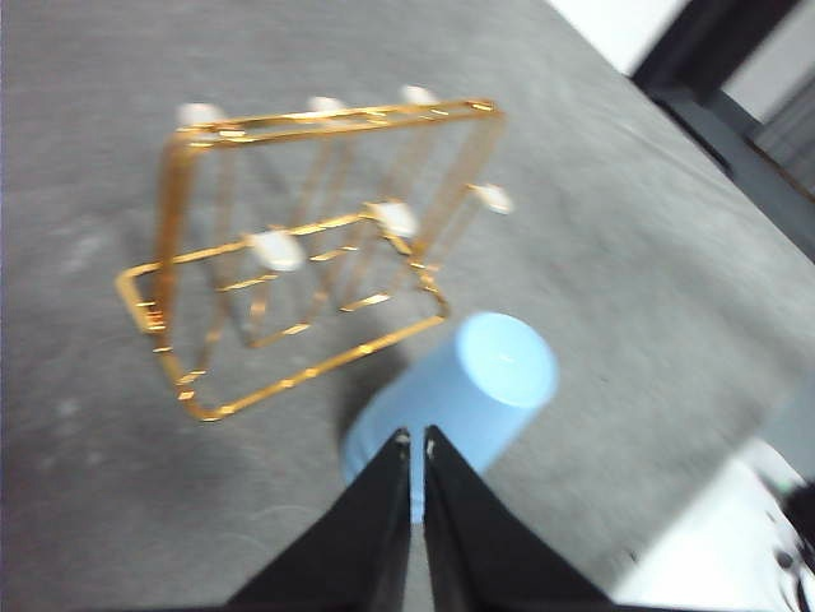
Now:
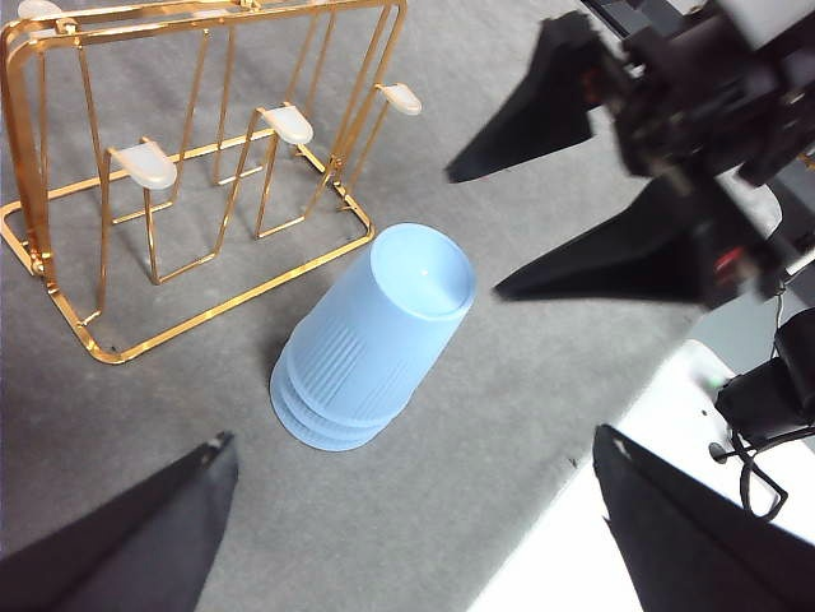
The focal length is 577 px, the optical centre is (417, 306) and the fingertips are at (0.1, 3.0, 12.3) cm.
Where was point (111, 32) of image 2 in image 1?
[259, 137]
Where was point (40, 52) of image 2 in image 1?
[199, 152]
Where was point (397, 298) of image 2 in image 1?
[480, 382]
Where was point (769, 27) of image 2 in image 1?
out of view
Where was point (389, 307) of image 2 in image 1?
[471, 389]
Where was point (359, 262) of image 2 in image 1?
[445, 343]
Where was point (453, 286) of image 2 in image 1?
[533, 373]
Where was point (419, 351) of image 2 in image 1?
[495, 432]
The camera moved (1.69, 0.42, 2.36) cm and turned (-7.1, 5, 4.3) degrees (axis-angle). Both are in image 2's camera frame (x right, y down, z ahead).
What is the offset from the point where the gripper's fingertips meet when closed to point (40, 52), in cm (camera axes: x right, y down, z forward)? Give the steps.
In image 1: (199, 152)
Lens distortion: small
With the camera's turn undone = (199, 152) rotated by (7.1, -5, -4.3) degrees = (114, 85)
Shift in x = 114 − 40 = 74 px
Pixels from centre = 114 − 417 = -303 px
Depth = (focal length × move right − pixels from centre × move ahead) ÷ shift = (577 × 1.69 − (-303) × 2.36) ÷ 74 = (975.13 − (-715.08)) ÷ 74 = 1690.21 ÷ 74 = 22.8 cm
Right of the camera = (x − centre x) × depth ÷ focal length = (40 − 417) × 22.8 ÷ 577 = -14.9 cm
Down from the camera = (y − centre y) × depth ÷ focal length = (52 − 306) × 22.8 ÷ 577 = -10.0 cm
Offset = (right, down, depth) − fingertips = (-14.9, -10.0, 22.8) − (0.1, 3.0, 12.3) = (-15.0, -13.0, 10.5) cm
Between the fingers? no
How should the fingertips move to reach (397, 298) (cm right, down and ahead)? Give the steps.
In image 1: (480, 382)
Lens distortion: small
With the camera's turn undone = (480, 382) rotated by (7.1, -5, -4.3) degrees = (432, 307)
Shift in x = 432 − 397 = 35 px
Pixels from centre = 432 − 417 = 15 px
Depth = (focal length × move right − pixels from centre × move ahead) ÷ shift = (577 × 1.69 − 15 × 2.36) ÷ 35 = (975.13 − 35.4) ÷ 35 = 939.73 ÷ 35 = 26.8 cm
Right of the camera = (x − centre x) × depth ÷ focal length = (397 − 417) × 26.8 ÷ 577 = -0.9 cm
Down from the camera = (y − centre y) × depth ÷ focal length = (298 − 306) × 26.8 ÷ 577 = -0.4 cm
Offset = (right, down, depth) − fingertips = (-0.9, -0.4, 26.8) − (0.1, 3.0, 12.3) = (-1.0, -3.4, 14.5) cm
Between the fingers? no
